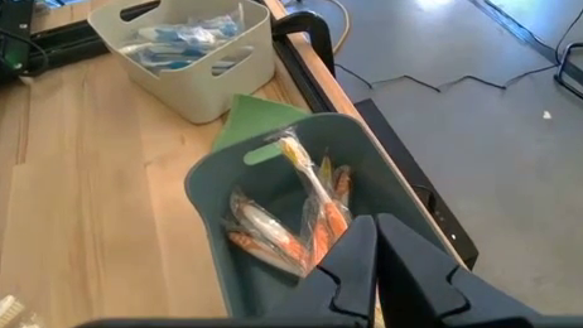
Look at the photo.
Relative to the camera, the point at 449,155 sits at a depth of 1.436 meters.
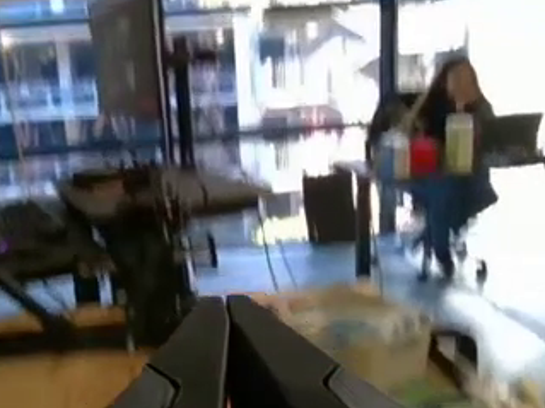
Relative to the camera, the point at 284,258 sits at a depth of 3.926 meters.
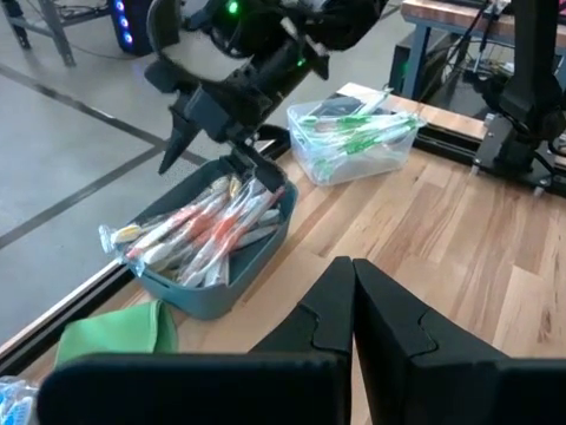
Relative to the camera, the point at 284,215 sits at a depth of 0.530 meters.
